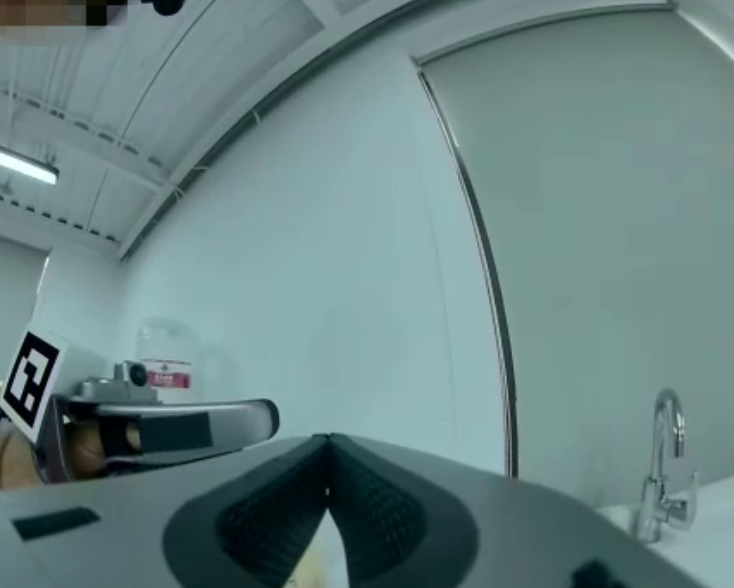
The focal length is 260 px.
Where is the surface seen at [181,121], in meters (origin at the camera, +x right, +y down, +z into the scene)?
(-1.264, -1.262, 1.377)

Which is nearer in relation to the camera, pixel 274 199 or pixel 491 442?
pixel 491 442

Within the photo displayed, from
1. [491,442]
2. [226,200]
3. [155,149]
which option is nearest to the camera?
[491,442]

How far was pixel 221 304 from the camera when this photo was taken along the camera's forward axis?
3.333 feet

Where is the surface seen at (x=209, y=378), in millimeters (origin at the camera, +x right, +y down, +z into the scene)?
(-650, 354, 927)

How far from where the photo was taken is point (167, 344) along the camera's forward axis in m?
0.79

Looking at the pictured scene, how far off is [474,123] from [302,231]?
0.73 meters

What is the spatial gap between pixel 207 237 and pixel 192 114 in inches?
39.02

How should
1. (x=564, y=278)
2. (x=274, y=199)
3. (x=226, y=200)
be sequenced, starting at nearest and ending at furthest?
(x=564, y=278), (x=274, y=199), (x=226, y=200)

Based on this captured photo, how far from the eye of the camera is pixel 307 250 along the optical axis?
825mm

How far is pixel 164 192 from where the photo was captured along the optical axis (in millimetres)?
1744

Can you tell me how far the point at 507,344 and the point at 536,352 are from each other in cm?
11.4

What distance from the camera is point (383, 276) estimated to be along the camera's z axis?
0.66 meters

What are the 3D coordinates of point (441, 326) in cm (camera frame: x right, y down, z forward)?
(16.4, 7.0, 56.2)

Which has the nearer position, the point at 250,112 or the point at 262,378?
the point at 262,378

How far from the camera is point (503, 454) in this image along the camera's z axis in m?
0.43

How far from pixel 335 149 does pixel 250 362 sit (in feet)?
2.76

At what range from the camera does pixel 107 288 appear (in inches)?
89.92

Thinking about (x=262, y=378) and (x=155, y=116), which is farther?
(x=155, y=116)

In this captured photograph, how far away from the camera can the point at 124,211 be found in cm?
200.4

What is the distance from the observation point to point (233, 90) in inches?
50.69

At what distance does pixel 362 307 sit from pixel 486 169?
0.59 meters

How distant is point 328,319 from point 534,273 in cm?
56.1
